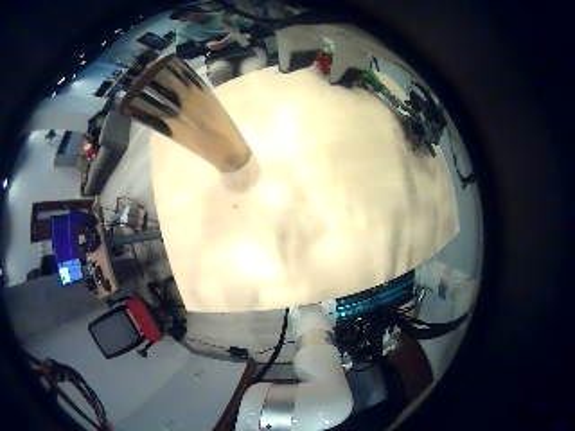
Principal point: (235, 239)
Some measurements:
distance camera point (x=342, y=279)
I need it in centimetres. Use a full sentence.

In this image, the depth of point (x=342, y=279) is roughly 26.2 cm.

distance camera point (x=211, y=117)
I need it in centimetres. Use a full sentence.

In this image, the depth of point (x=211, y=117) is roughly 15.1 cm.

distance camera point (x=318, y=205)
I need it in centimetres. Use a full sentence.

In this image, the depth of point (x=318, y=205) is roughly 26.8 cm.

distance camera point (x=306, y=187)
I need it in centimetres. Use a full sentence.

In this image, the depth of point (x=306, y=187) is roughly 27.3 cm.

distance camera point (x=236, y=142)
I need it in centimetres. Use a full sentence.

In this image, the depth of point (x=236, y=142) is roughly 23.5 cm.

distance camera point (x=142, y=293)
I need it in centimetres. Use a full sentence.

In this image, the depth of point (x=142, y=293) is roughly 173.9 cm.

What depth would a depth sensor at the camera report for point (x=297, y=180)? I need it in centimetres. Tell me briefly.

From the lens, point (x=297, y=180) is about 27.8 cm away.

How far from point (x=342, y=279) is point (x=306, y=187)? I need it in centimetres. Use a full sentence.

In the real scene, point (x=306, y=187) and point (x=342, y=279) are separated by 23.3 cm, point to point.

